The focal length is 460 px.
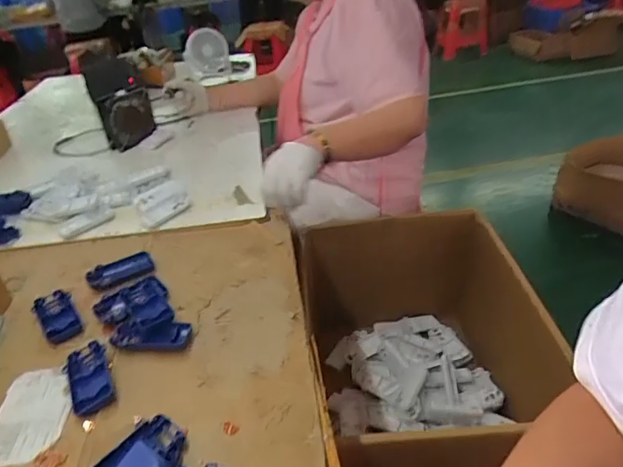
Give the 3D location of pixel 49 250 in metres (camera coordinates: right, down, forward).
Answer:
(-0.422, 0.028, 0.719)

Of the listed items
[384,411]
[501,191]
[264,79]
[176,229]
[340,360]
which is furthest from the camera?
[501,191]

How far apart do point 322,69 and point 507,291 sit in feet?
1.80

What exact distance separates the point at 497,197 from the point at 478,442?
4.769ft

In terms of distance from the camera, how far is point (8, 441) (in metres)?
0.45

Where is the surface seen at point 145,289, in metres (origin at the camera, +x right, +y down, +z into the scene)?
(-0.221, 0.075, 0.603)

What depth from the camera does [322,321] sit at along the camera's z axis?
984 mm

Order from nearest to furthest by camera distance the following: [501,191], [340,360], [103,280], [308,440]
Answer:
[308,440] < [103,280] < [340,360] < [501,191]

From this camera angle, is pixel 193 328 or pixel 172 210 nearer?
pixel 193 328

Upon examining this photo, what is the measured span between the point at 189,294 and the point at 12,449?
0.26 m

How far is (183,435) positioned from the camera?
44.9 centimetres

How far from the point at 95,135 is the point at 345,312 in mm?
705

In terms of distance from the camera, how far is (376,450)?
567mm

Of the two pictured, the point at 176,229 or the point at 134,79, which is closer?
the point at 176,229

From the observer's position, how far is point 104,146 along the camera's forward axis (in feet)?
3.46

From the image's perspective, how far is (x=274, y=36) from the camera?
2.71m

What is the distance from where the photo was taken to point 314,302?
956 mm

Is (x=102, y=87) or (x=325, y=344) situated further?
(x=102, y=87)

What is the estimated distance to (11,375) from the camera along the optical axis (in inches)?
20.89

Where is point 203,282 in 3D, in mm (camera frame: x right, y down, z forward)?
(-150, 67, 634)

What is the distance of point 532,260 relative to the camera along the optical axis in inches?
67.63

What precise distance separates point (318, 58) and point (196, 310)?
0.54 m

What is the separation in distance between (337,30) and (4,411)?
0.71 meters
